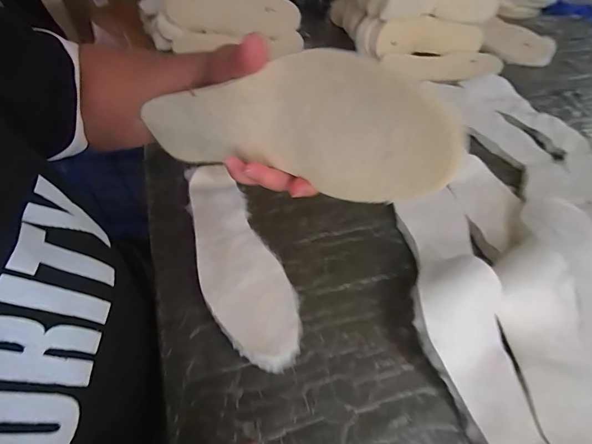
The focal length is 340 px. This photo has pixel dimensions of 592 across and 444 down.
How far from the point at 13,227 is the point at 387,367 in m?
0.35

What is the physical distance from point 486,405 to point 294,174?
28.8cm

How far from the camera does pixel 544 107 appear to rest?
689 mm

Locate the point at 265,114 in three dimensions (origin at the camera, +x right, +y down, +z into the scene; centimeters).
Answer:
(-2.2, -7.7, 24.1)

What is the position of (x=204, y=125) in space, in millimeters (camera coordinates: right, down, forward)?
(-76, -80, 280)

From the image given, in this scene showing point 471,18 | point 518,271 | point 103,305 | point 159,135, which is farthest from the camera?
point 471,18

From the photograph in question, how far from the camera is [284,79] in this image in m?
0.22

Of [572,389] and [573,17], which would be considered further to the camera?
[573,17]

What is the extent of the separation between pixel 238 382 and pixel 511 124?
0.65m

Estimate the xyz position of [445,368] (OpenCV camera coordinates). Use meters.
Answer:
(0.149, 0.146, 0.337)

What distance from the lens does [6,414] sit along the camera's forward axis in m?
0.19

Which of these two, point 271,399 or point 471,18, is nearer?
point 271,399

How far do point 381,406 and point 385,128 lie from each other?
277mm

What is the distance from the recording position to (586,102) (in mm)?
706

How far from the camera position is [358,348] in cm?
37.1

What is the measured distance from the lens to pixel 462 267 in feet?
1.20

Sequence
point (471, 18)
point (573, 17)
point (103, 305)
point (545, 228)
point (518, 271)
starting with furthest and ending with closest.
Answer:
point (573, 17)
point (471, 18)
point (545, 228)
point (518, 271)
point (103, 305)

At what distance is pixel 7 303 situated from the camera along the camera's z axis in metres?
0.20

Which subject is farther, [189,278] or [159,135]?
[189,278]

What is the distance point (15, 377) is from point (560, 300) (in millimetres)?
475

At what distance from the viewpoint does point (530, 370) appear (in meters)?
0.35

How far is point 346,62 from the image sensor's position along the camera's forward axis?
0.19m

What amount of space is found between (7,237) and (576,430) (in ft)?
1.61
